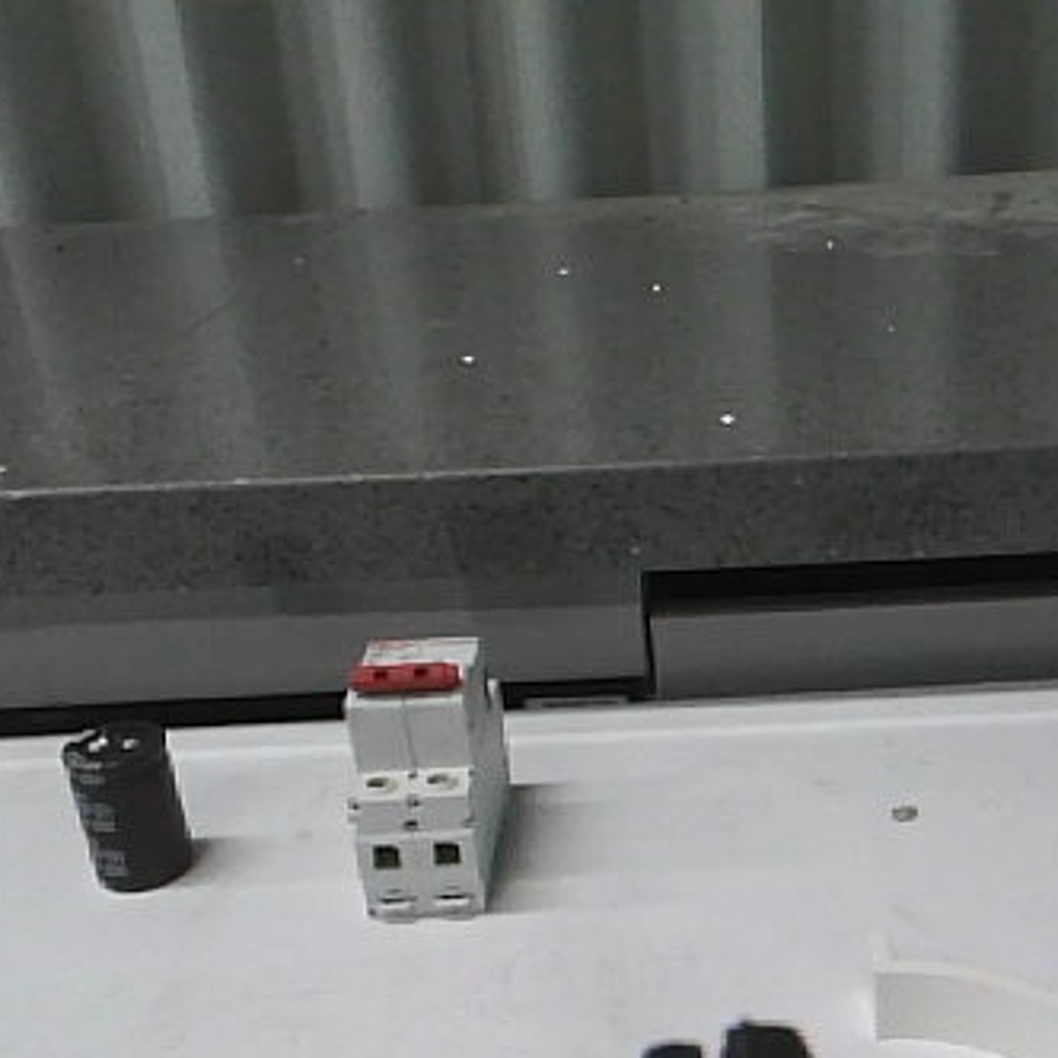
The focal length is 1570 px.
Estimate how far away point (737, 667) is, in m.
0.587
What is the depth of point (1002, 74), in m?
1.006
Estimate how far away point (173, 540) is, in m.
0.540
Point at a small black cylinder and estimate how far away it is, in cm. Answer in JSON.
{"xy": [122, 779], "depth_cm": 47.6}
